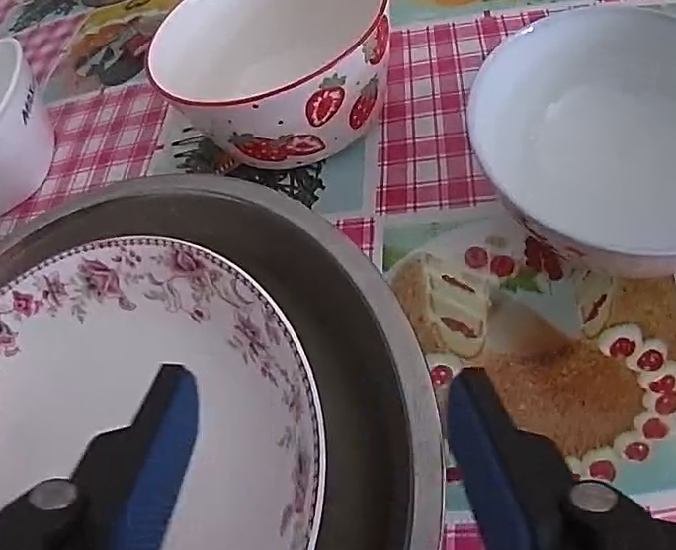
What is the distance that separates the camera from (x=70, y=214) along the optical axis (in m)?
0.229

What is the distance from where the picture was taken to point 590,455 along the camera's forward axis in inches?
7.12

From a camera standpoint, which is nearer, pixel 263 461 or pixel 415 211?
pixel 263 461

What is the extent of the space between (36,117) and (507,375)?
0.289 m

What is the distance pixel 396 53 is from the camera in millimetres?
305

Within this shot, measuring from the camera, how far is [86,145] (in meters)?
0.338

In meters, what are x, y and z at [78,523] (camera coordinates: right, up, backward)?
(-0.035, -0.035, -0.073)

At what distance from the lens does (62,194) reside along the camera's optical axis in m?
0.321

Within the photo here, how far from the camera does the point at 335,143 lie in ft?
0.857

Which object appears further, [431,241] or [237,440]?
[431,241]

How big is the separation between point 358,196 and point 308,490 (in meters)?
0.147

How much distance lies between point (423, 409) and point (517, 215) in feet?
0.228

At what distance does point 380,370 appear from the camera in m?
0.153

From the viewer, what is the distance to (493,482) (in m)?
0.087

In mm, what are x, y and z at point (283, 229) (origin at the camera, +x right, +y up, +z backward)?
(-17, 14, -190)

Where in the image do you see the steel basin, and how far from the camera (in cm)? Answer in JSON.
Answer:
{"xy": [385, 314], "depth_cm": 15.9}

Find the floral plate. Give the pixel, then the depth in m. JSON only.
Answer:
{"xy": [109, 393], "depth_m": 0.209}

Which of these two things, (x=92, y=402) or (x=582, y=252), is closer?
(x=582, y=252)

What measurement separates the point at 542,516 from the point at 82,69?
412 mm

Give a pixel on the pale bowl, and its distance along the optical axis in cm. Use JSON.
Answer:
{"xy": [628, 140], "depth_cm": 20.6}
